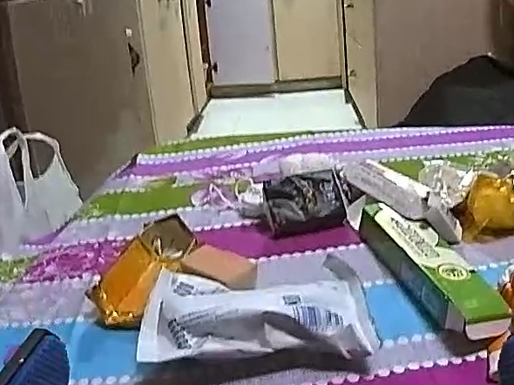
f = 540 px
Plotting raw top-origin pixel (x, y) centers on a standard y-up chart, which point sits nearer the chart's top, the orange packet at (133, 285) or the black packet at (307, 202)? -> the orange packet
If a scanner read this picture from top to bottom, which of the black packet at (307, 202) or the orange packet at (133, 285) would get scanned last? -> the orange packet
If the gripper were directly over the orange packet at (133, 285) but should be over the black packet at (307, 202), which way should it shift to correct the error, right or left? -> right
